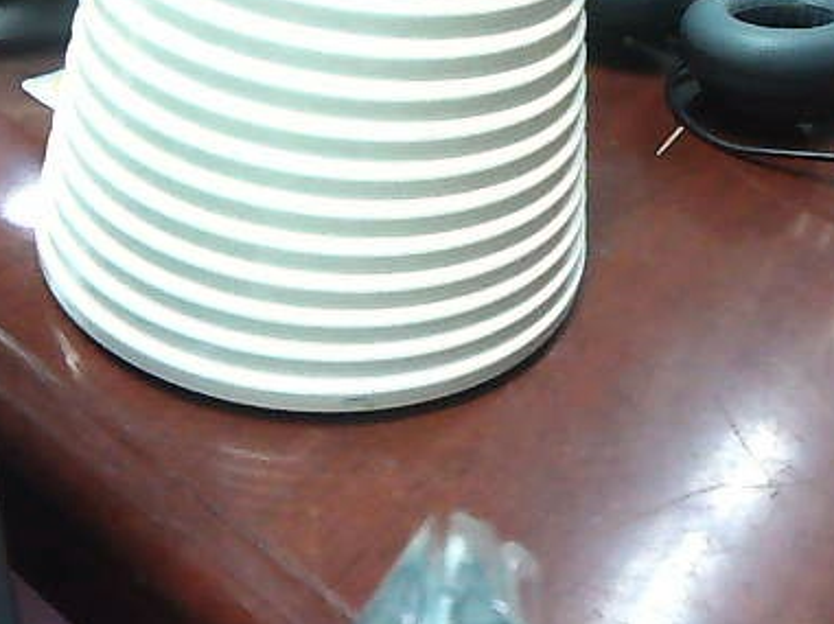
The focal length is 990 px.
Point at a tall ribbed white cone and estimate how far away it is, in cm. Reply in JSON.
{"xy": [329, 27], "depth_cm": 21.3}
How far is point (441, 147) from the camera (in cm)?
23.8
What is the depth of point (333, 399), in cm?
25.1
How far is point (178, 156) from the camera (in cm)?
23.4
